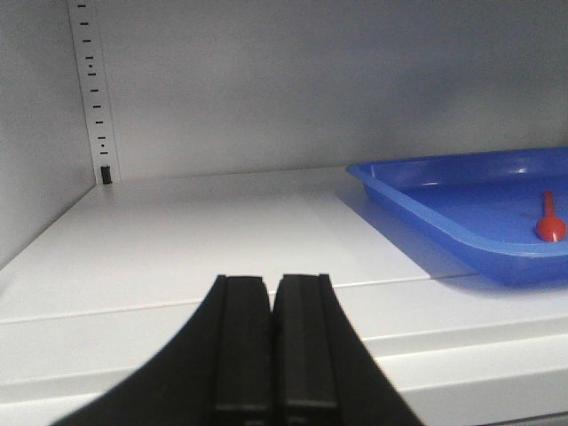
1. What's the depth of point (x=516, y=365) in this frame, in inches?
About 7.9 inches.
2. Out of point (x=450, y=114) and point (x=493, y=185), which one is the farther away?
Point (x=450, y=114).
3. How big is the depth gap between point (x=209, y=114) and point (x=485, y=375), in inches?
About 15.4 inches.
4. Give the depth of point (x=311, y=161) relative to the camera. In inches, please.
About 24.5 inches.
5. Distance of point (x=291, y=118) from the lens, in inches?
About 23.7 inches.
6. Length of the straight line joining point (x=291, y=118) and point (x=493, y=185), in inches?
About 10.5 inches.
